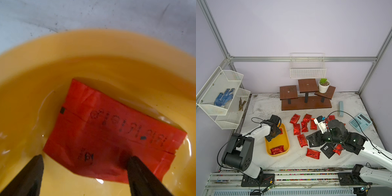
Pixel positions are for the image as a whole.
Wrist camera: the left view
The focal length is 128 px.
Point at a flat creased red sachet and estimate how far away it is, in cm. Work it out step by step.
Position in the image: (104, 128)
Edges: (95, 178), (129, 107)
Size in the image = √((129 − 95)² + (178 − 107)²) = 79 px
Physical size ≈ 5.2 cm
Distance = focal length × physical size / size in the image = 128 × 5.2 / 79 = 8.4 cm
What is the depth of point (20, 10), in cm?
8.4
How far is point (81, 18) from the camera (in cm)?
8.8
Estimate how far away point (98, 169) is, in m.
0.089
